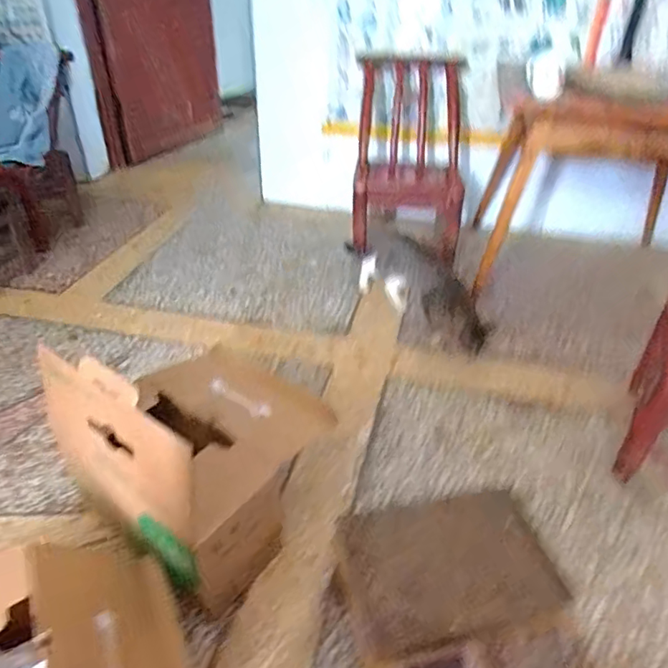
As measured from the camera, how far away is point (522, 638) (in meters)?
0.821

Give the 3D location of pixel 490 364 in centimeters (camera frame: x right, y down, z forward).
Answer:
(44.1, 8.6, 152.5)

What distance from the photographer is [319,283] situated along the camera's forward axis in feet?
6.291

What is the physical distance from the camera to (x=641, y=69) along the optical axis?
5.970ft

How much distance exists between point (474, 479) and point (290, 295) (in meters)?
0.926

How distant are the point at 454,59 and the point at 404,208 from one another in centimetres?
54.8

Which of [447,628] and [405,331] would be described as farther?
[405,331]

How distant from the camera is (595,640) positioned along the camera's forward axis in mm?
908

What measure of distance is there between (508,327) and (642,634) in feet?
3.148

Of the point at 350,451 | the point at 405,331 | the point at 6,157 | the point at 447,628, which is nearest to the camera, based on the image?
the point at 447,628

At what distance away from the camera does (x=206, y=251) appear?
2.098 metres

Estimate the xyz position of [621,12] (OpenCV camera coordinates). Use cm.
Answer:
(94.1, -105.1, 177.2)

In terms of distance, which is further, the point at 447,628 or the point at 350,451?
the point at 350,451

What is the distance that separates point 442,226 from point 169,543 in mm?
1515

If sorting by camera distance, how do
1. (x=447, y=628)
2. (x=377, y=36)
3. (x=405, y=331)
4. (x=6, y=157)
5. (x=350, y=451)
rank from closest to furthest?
(x=447, y=628)
(x=350, y=451)
(x=405, y=331)
(x=377, y=36)
(x=6, y=157)

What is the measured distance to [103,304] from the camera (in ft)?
5.942

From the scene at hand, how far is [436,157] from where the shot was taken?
2.133 metres

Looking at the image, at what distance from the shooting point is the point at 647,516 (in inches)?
44.34

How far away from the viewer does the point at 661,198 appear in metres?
2.050

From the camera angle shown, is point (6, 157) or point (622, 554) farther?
point (6, 157)

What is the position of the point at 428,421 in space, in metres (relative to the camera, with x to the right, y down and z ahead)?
(0.233, 0.215, 1.340)

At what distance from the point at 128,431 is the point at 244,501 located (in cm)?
20.6

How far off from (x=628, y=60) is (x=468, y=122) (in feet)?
1.771
